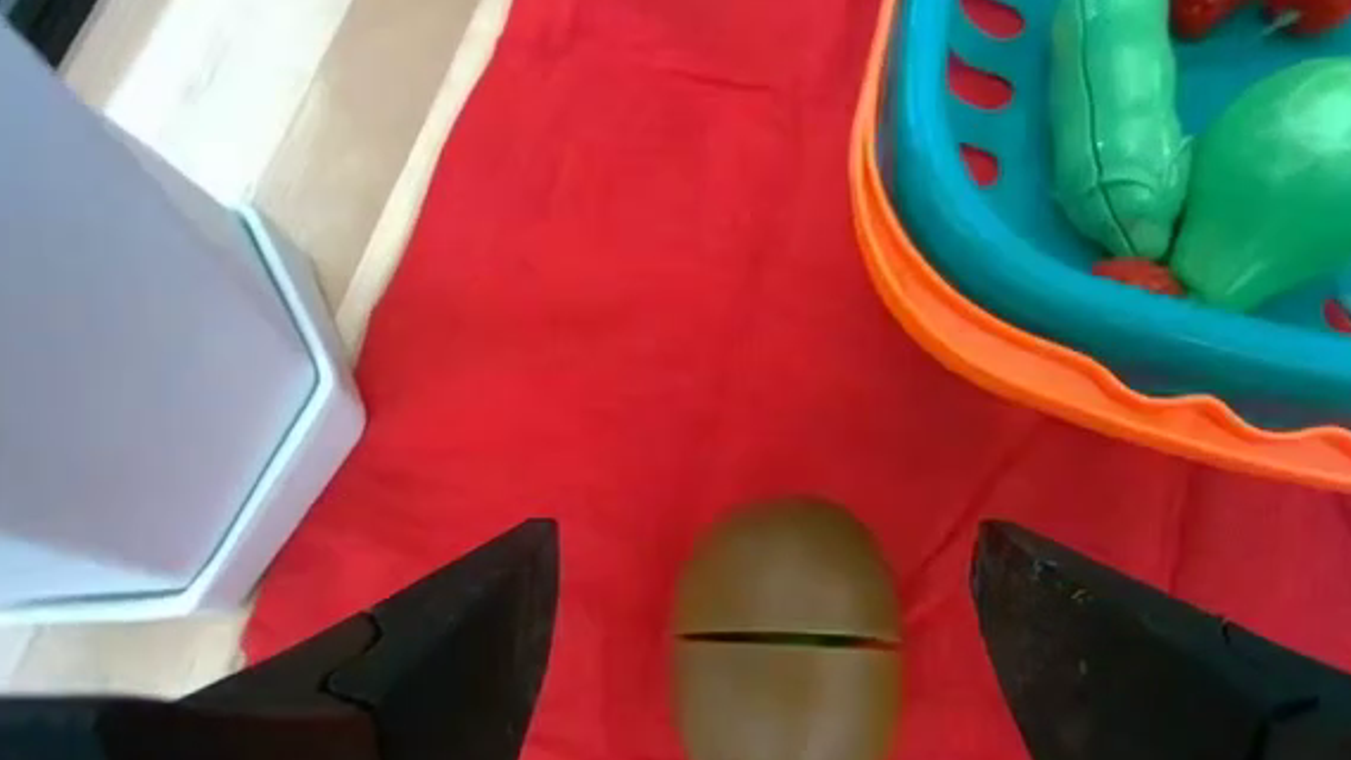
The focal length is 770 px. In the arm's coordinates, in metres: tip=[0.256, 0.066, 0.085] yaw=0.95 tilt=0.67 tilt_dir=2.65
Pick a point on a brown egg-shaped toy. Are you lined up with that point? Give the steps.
Brown egg-shaped toy: at (784, 628)
Going straight down, the gripper lands at: (776, 593)
Offset right in the picture ~ 0.001 m
Offset up in the picture ~ -0.007 m
Picture right, in the arm's axes = (cos(yaw), sin(yaw)) = (cos(0.95), sin(0.95)) = (0.582, 0.813)
Picture up, in the arm's axes = (-sin(yaw), cos(yaw)) = (-0.813, 0.582)
Move = offset right * picture right + offset up * picture up = 0.001 * (0.582, 0.813) + (-0.007) * (-0.813, 0.582) = (0.006, -0.003) m
Target = tip + move = (0.256, 0.066) + (0.006, -0.003) = (0.262, 0.063) m
Distance to move = sqrt(0.006**2 + (-0.003)**2) = 0.007 m
Lined up (within 0.02 m)? 0.007 < 0.02, so yes
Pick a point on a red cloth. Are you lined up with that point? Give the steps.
Red cloth: at (642, 366)
Going straight down, the gripper lands at: (776, 593)
Offset right in the picture ~ -0.036 m
Offset up in the picture ~ 0.065 m
Picture right, in the arm's axes = (cos(yaw), sin(yaw)) = (cos(0.95), sin(0.95)) = (0.582, 0.813)
Picture up, in the arm's axes = (-sin(yaw), cos(yaw)) = (-0.813, 0.582)
Move = offset right * picture right + offset up * picture up = -0.036 * (0.582, 0.813) + 0.065 * (-0.813, 0.582) = (-0.074, 0.009) m
Target = tip + move = (0.256, 0.066) + (-0.074, 0.009) = (0.182, 0.075) m
Distance to move = sqrt((-0.074)**2 + 0.009**2) = 0.075 m
Lined up (within 0.02 m)? 0.075 >= 0.02, so no
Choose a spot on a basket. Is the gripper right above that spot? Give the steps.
Basket: at (1328, 390)
Going straight down, the gripper lands at: (776, 593)
Offset right in the picture ~ 0.084 m
Offset up in the picture ~ 0.026 m
Picture right, in the arm's axes = (cos(yaw), sin(yaw)) = (cos(0.95), sin(0.95)) = (0.582, 0.813)
Picture up, in the arm's axes = (-sin(yaw), cos(yaw)) = (-0.813, 0.582)
Move = offset right * picture right + offset up * picture up = 0.084 * (0.582, 0.813) + 0.026 * (-0.813, 0.582) = (0.028, 0.083) m
Target = tip + move = (0.256, 0.066) + (0.028, 0.083) = (0.284, 0.149) m
Distance to move = sqrt(0.028**2 + 0.083**2) = 0.088 m
Lined up (within 0.02 m)? 0.088 >= 0.02, so no
